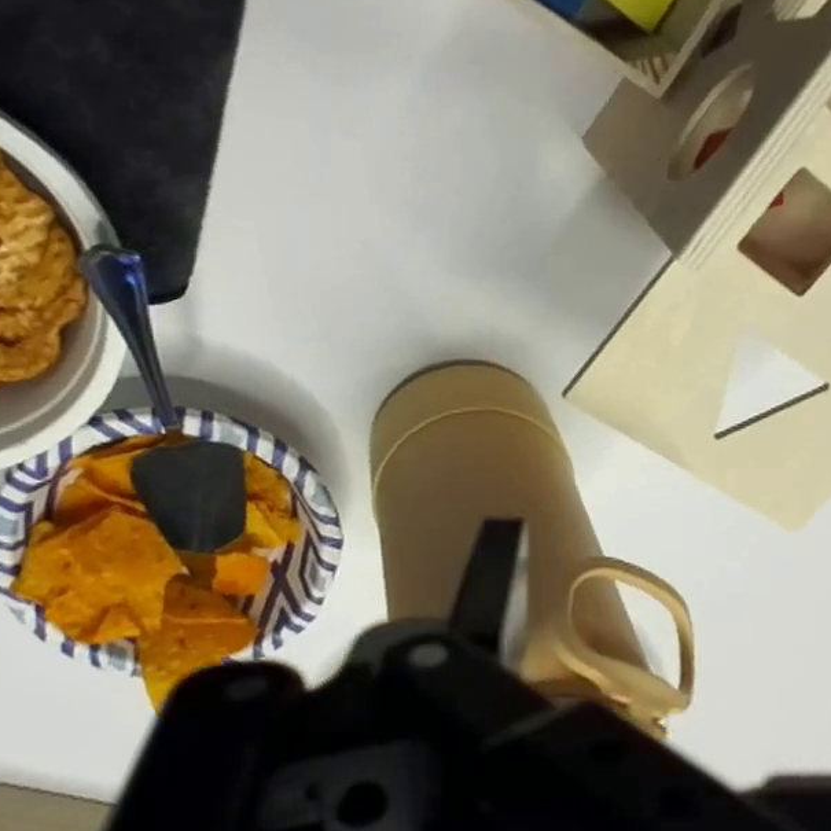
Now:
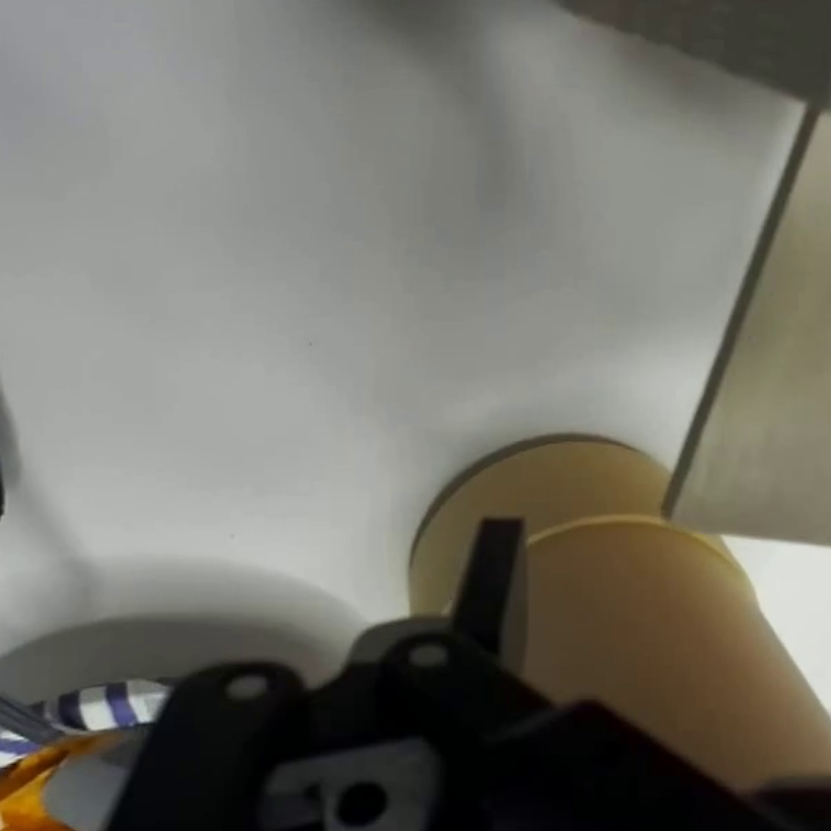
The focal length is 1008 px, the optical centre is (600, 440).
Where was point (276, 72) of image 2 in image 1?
[426, 121]
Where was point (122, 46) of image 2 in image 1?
[356, 82]
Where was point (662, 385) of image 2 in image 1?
[560, 357]
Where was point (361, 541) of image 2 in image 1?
[358, 386]
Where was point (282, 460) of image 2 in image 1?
[335, 322]
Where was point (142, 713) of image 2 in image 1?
[216, 434]
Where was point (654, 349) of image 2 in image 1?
[563, 335]
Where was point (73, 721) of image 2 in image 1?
[177, 424]
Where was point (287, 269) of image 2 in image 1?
[386, 220]
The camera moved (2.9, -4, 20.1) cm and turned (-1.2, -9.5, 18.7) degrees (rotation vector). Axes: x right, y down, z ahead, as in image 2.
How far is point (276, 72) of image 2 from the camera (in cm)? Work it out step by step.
In image 1: (426, 121)
Lens distortion: small
With the camera's turn undone = (426, 121) rotated by (1.2, 9.5, -18.7) degrees = (497, 150)
Parallax in x = 497 - 276 = 221 px
Pixels from centre = 497 - 600 = -103 px
Depth = (focal length * move right - pixels from centre * move ahead) / parallax = (1008 * 2.9 - (-103) * 20.1) / 221 = (2923.2 - (-2070.3)) / 221 = 4993.5 / 221 = 22.6 cm
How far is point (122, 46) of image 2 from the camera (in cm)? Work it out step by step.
In image 1: (356, 82)
Lens distortion: small
With the camera's turn undone = (356, 82) rotated by (1.2, 9.5, -18.7) degrees = (422, 139)
Parallax in x = 422 - 122 = 300 px
Pixels from centre = 422 - 600 = -178 px
Depth = (focal length * move right - pixels from centre * move ahead) / parallax = (1008 * 2.9 - (-178) * 20.1) / 300 = (2923.2 - (-3577.8)) / 300 = 6501 / 300 = 21.7 cm
